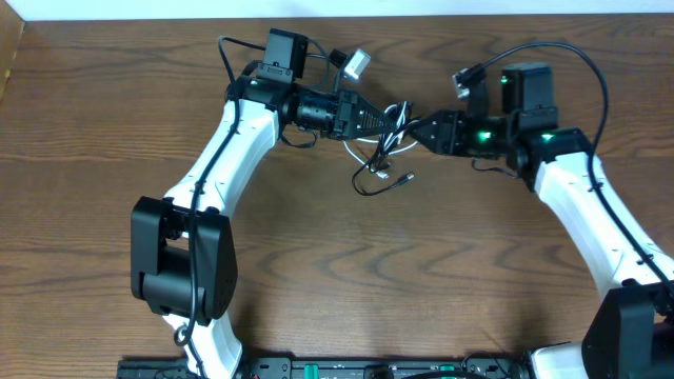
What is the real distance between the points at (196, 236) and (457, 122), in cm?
40.8
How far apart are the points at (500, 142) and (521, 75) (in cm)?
9.9
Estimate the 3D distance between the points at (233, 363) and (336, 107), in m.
0.386
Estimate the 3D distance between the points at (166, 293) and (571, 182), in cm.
44.4
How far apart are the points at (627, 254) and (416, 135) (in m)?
0.375
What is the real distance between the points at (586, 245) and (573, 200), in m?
0.049
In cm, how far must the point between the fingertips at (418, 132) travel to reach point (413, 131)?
2.5
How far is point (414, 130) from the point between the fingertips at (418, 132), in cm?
2.6
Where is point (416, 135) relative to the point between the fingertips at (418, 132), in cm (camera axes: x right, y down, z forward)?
-0.8, 0.8, -2.8
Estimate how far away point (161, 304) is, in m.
0.502
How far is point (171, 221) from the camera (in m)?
0.497
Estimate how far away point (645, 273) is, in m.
0.432
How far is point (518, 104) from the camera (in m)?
0.627
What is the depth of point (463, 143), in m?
0.705
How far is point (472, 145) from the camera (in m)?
0.697
